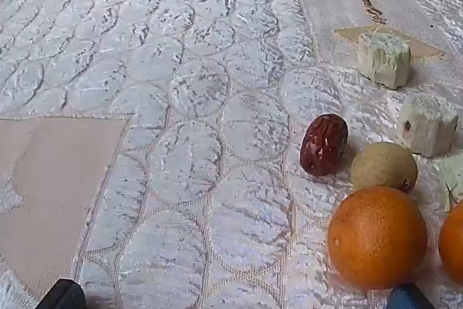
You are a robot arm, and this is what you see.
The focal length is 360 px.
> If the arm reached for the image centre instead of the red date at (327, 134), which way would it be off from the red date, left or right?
Left
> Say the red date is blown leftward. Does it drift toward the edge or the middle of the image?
The middle
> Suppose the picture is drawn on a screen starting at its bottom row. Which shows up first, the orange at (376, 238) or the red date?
The orange
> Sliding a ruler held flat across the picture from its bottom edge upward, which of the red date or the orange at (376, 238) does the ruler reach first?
The orange
